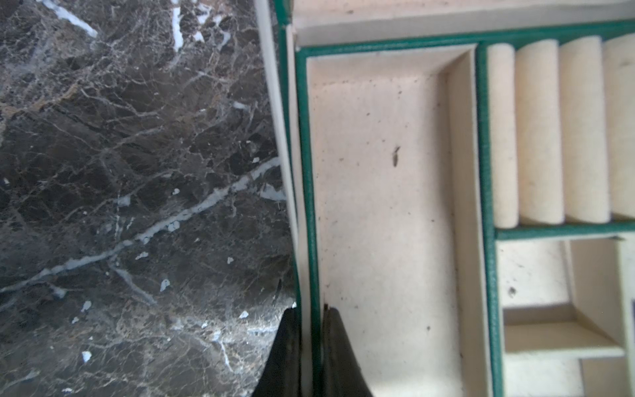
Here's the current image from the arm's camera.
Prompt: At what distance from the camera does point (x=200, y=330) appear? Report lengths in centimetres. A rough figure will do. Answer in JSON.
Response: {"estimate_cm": 14}

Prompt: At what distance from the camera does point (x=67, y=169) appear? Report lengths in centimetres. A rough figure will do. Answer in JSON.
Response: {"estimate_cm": 14}

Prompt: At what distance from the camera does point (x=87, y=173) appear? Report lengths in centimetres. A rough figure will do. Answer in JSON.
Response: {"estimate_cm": 14}

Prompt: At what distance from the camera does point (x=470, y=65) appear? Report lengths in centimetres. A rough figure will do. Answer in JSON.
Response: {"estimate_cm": 9}

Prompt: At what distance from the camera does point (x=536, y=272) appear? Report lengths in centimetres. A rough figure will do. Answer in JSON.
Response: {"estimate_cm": 10}

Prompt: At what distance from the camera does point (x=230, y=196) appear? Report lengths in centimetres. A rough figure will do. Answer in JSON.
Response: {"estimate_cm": 14}

